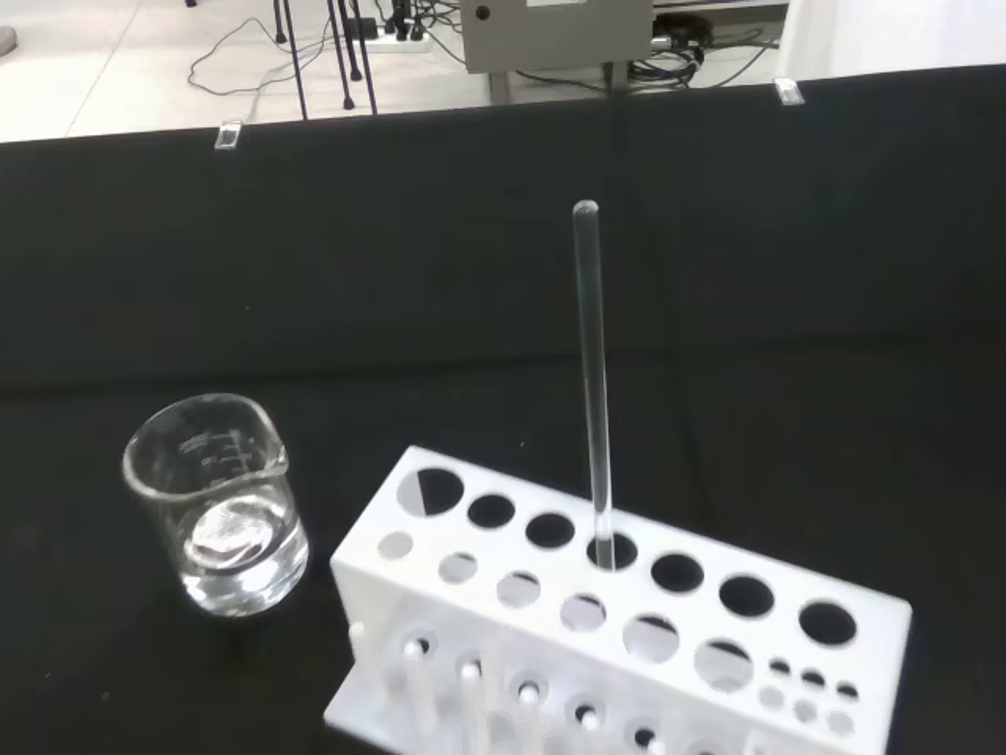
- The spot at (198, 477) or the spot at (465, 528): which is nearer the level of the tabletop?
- Of the spot at (198, 477) and the spot at (465, 528), the spot at (198, 477) is lower.
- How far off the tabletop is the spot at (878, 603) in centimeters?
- Relative to the tabletop, the height of the spot at (878, 603) is 8.8 centimeters.
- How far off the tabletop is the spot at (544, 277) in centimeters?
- The spot at (544, 277) is 0.0 centimeters above the tabletop.
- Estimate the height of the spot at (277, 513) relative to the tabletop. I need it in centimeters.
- Relative to the tabletop, the height of the spot at (277, 513) is 5.2 centimeters.
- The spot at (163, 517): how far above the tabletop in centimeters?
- The spot at (163, 517) is 7.9 centimeters above the tabletop.
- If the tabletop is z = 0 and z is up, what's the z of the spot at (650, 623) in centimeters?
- Measured up from the tabletop, the spot at (650, 623) is at 8.1 centimeters.
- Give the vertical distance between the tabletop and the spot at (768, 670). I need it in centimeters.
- Relative to the tabletop, the height of the spot at (768, 670) is 8.7 centimeters.
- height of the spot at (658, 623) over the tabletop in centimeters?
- Measured up from the tabletop, the spot at (658, 623) is at 8.1 centimeters.
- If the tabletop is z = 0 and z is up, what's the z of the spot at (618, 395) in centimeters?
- Relative to the tabletop, the height of the spot at (618, 395) is 0.0 centimeters.
